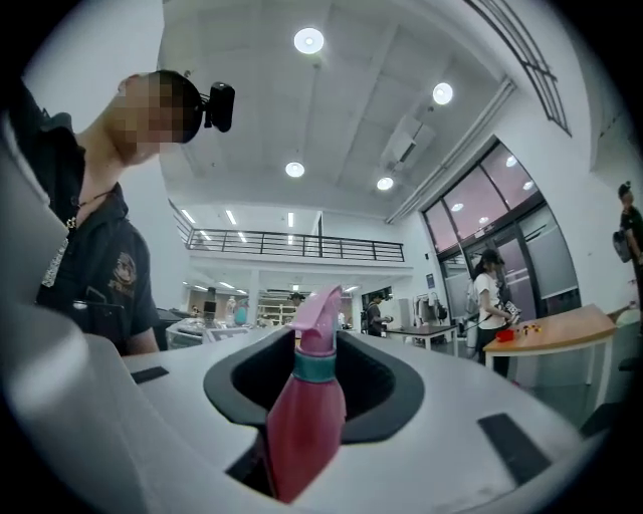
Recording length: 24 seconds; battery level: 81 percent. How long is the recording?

The recording is 24 seconds long.

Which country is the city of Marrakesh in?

Marrakesh is in Morocco.

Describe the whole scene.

A wrist or gripper camera looks out over a bright, white-walled indoor space with a high ceiling, round lights and an upper level with a railing. A person with a device strapped to their head is close by on the left, and other people stand farther back near tables. A pink bottle is in the foreground between the pale parts of the gripper.

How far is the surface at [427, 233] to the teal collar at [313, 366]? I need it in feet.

The distance separating the surface at [427, 233] and the teal collar at [313, 366] is roughly 16 feet.

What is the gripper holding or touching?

A pink spray bottle

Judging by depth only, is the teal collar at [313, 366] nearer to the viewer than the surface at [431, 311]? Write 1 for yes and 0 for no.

1

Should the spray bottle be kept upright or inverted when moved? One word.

Upright

